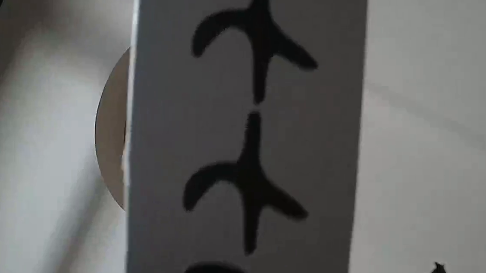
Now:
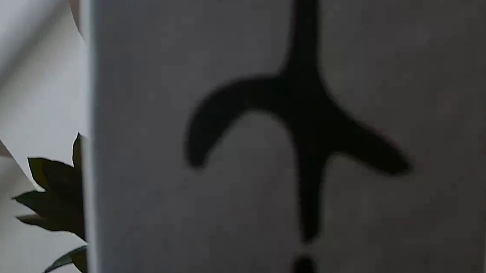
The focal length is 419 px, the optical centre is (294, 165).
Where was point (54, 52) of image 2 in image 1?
[105, 230]
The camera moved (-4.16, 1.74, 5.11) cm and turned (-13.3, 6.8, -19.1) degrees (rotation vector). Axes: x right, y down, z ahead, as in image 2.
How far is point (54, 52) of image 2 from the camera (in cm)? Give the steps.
Match in image 1: (105, 230)
Lens distortion: too large to triangulate
Depth ≈ 135.0 cm
